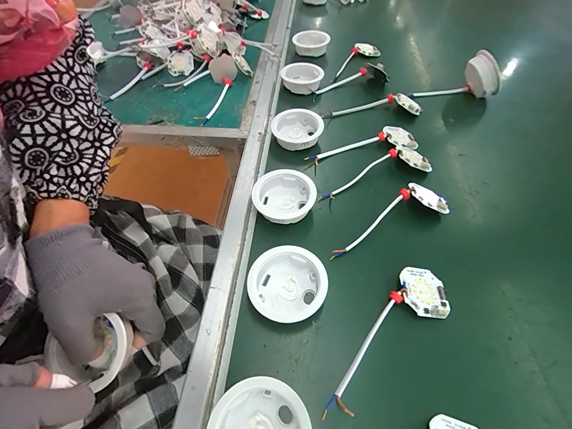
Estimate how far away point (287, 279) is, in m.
0.256
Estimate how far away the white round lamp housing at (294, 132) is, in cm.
40.0
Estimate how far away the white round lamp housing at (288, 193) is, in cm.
33.0
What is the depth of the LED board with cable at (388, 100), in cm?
44.5
